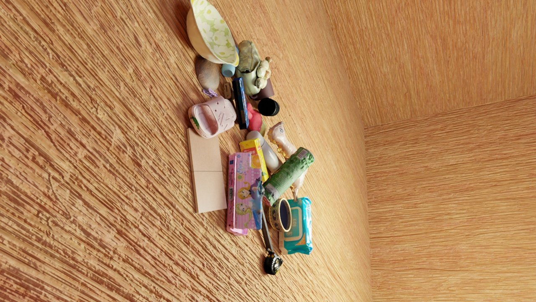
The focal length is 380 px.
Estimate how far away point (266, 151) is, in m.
1.289
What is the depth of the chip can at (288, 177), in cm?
126.2
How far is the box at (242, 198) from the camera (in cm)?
108.7
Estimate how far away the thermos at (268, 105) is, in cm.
137.6
